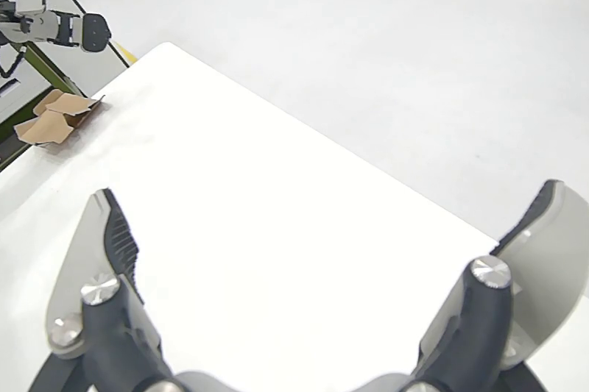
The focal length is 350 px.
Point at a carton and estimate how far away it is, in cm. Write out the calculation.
Pixel: (61, 112)
Opposite edges: (28, 143), (76, 96)
Span in the image = √((76 − 28)² + (143 − 96)²) = 67 px
Real span ≈ 12.5 cm
Depth = focal length × real span ÷ span in the image = 350 × 12.5 ÷ 67 = 65.3 cm
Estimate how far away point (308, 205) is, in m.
0.395
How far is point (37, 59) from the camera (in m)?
0.900
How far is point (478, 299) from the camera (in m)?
0.069
